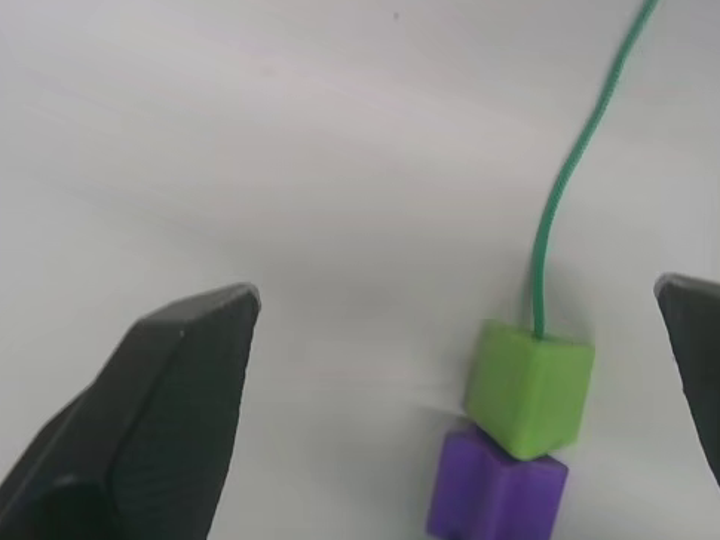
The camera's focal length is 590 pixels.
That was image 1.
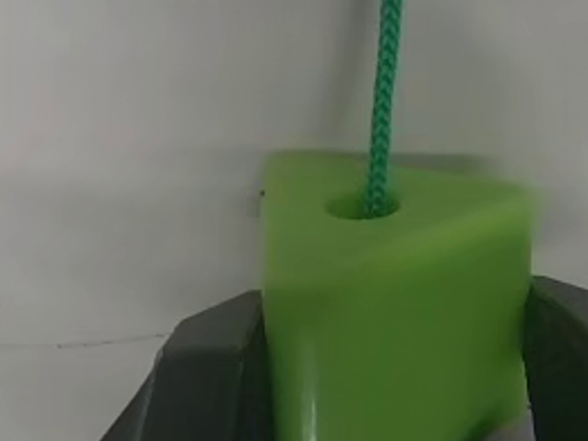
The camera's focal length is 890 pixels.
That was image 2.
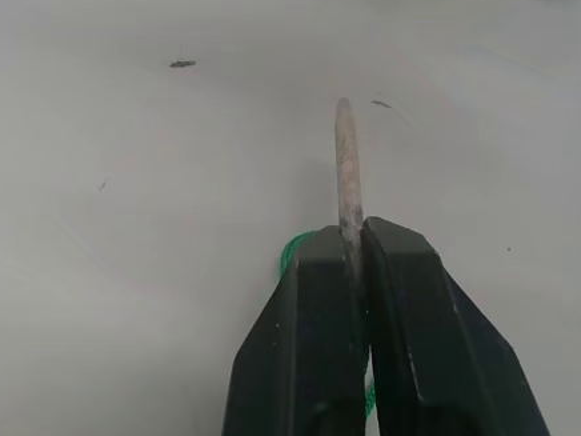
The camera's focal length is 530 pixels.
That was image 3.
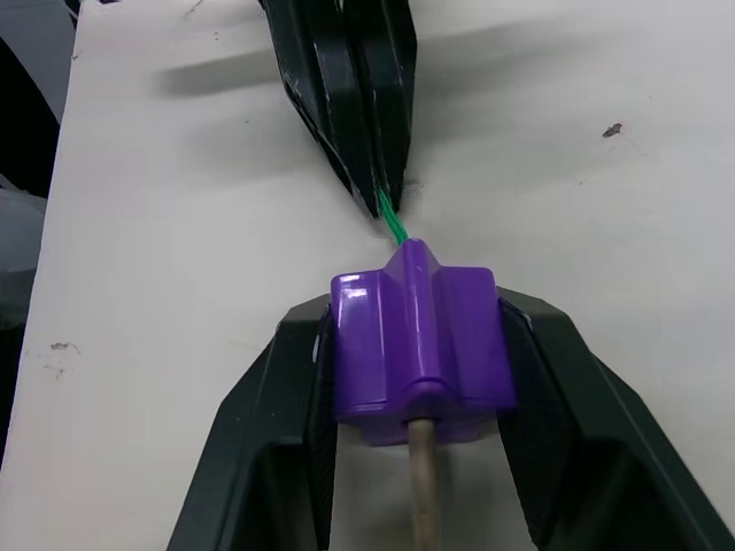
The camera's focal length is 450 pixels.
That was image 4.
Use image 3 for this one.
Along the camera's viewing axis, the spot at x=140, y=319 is 12.2 centimetres out.
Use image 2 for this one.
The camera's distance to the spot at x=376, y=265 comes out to 8.4 centimetres.
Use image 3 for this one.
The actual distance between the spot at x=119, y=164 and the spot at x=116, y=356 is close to 5.0 centimetres.
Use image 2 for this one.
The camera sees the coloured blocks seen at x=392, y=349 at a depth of 8.7 centimetres.
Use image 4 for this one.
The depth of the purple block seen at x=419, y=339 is 7.2 centimetres.
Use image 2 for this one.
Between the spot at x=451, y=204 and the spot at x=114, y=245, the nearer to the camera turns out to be the spot at x=451, y=204.
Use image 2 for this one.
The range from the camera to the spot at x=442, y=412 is 9.3 centimetres.
